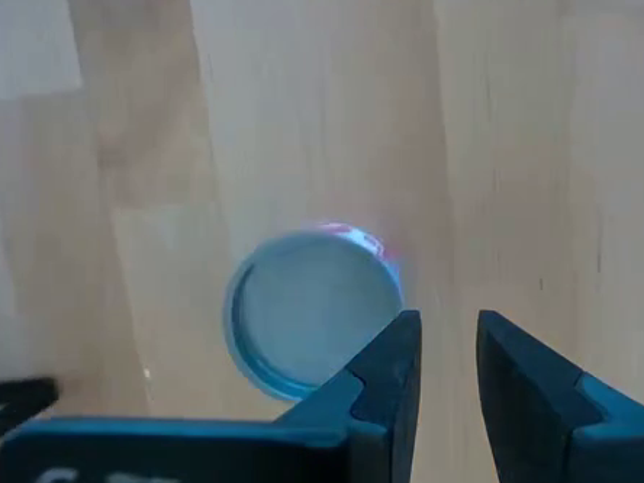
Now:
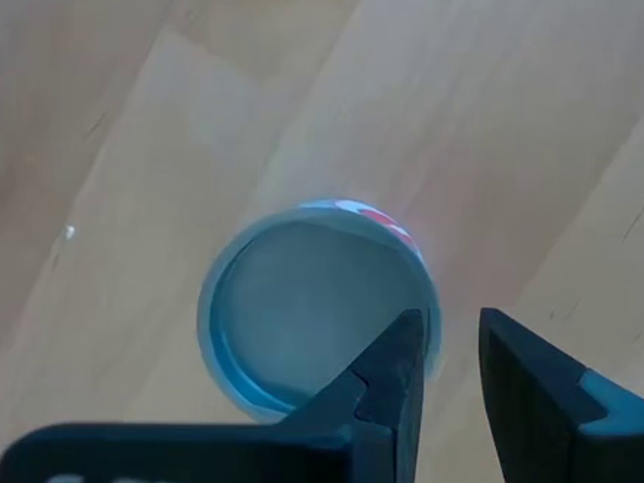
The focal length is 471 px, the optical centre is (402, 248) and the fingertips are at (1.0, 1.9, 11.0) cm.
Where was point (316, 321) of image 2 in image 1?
[324, 323]
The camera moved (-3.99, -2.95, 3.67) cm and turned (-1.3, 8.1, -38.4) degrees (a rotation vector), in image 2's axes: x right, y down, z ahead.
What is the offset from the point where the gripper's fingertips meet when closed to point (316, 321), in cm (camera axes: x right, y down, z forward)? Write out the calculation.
In image 1: (324, 323)
Lens distortion: small
Corrected for the turn = (324, 323) rotated by (1.3, -8.1, 38.4) degrees = (231, 227)
Parallax in y = 227 - 321 = -94 px
Pixels from centre = 227 - 248 = -21 px
Depth = (focal length * move down - pixels from centre * move ahead) / parallax = (471 * (-2.95) - (-21) * 3.67) / (-94) = (-1389.45 - (-77.07)) / (-94) = -1312.38 / (-94) = 14.0 cm
Right of the camera = (x - centre x) * depth / focal length = (316 - 402) * 14.0 / 471 = -2.6 cm
Down from the camera = (y - centre y) * depth / focal length = (321 - 248) * 14.0 / 471 = 2.2 cm
Offset = (right, down, depth) - fingertips = (-2.6, 2.2, 14.0) - (1.0, 1.9, 11.0) = (-3.6, 0.3, 3.0) cm
If I closed now, would that point be between the fingertips? no
